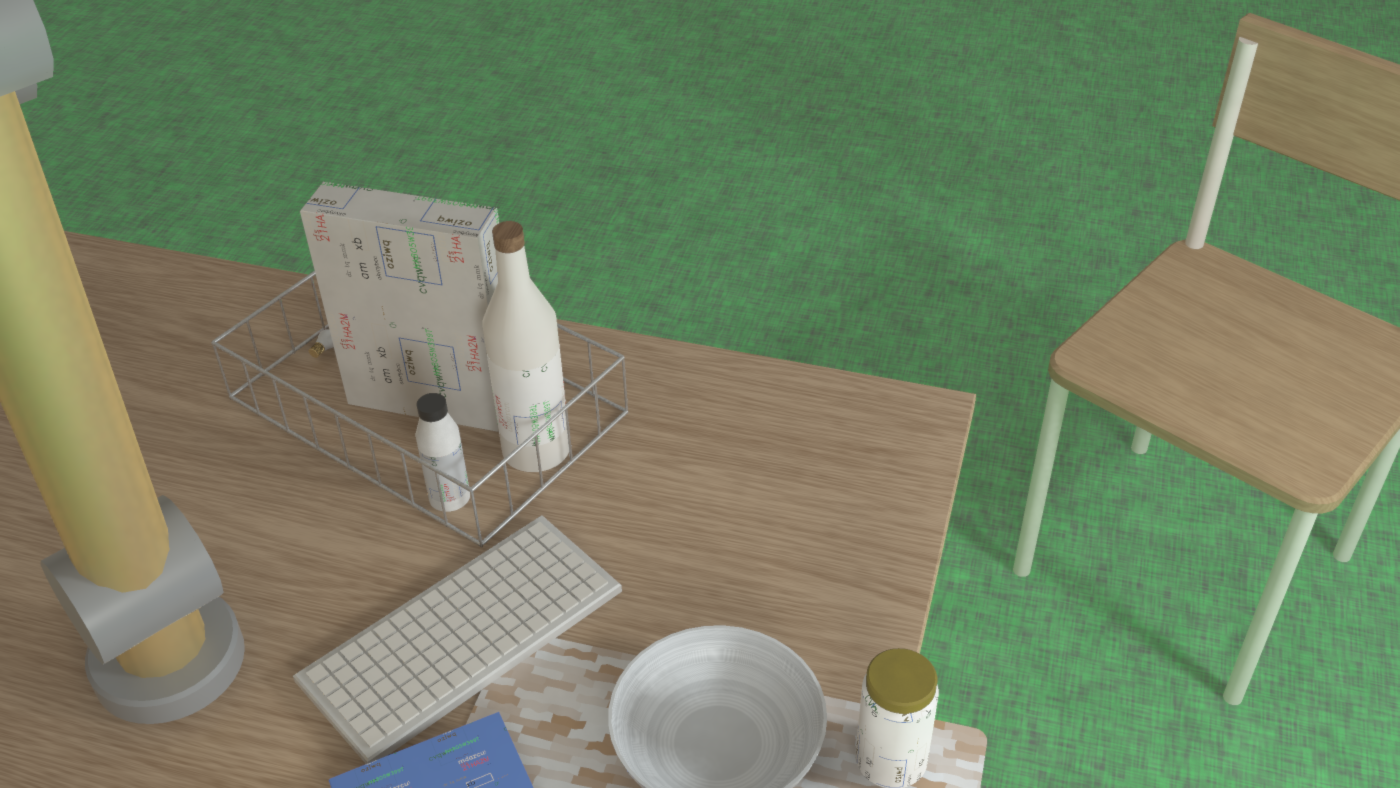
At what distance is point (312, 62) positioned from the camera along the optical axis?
365.7cm

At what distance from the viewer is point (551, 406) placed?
1546mm

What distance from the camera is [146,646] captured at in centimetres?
133.2

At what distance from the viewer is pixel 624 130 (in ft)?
11.176

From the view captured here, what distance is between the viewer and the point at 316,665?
1.396 metres

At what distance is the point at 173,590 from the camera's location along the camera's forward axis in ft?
4.261

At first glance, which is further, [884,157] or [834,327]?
[884,157]

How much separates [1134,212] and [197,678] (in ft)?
7.746

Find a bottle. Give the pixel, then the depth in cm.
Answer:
[441,452], 149.8 cm

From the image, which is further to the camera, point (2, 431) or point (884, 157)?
point (884, 157)

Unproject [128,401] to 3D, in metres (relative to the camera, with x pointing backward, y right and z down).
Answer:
(-1.693, -0.665, 0.009)

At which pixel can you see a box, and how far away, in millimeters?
(406, 297), 1539 millimeters

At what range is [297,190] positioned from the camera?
10.661 ft

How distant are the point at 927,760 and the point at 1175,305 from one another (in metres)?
1.129

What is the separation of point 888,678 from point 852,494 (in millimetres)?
360

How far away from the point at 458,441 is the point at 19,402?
49.8 centimetres

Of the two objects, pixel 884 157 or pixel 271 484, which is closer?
pixel 271 484

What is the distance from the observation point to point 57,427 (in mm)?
1109

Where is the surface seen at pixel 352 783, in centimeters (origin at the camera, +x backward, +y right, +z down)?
(-128.8, -30.8, 34.5)
